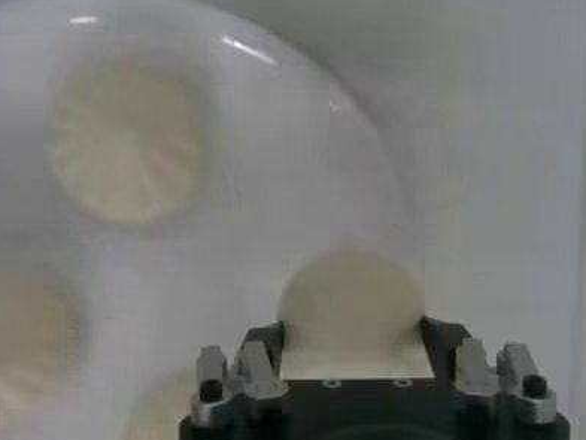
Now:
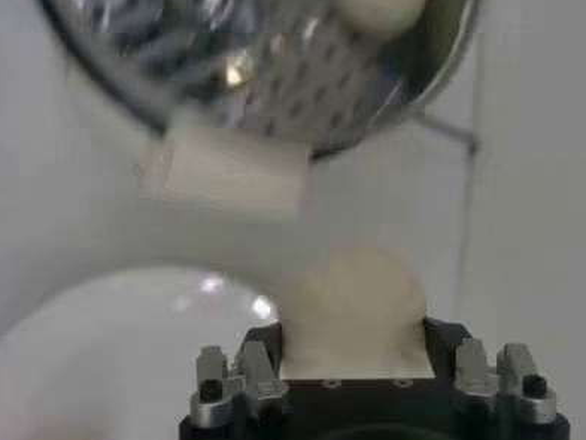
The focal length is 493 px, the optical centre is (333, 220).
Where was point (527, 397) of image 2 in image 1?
on the gripper
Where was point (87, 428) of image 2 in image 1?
[20, 293]
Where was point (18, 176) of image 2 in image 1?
out of view
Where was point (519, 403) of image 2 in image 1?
on the gripper
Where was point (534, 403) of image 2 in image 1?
on the gripper
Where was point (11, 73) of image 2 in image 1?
out of view
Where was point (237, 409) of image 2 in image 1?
on the gripper
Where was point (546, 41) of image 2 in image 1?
out of view
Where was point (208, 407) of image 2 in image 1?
on the gripper
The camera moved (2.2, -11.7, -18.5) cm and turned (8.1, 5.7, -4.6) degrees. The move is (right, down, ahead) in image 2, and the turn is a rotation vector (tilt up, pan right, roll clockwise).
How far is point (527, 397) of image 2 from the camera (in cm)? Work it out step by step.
In image 1: it moves with the camera, so can't triangulate
Depth by eye ≈ 15.4 cm
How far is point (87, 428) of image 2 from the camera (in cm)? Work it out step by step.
In image 1: (20, 293)
Lens distortion: small
Corrected for the turn = (20, 293) rotated by (-8.1, -5.7, 4.6) degrees = (-73, 344)
Disparity in x = -73 − 87 = -160 px
Pixels from centre = -73 − 333 = -406 px
Depth = (focal length × move right − pixels from centre × move ahead) ÷ disparity = (493 × 2.2 − (-406) × (-18.5)) ÷ (-160) = (1084.6 − 7511) ÷ (-160) = -6426.4 ÷ (-160) = 40.2 cm
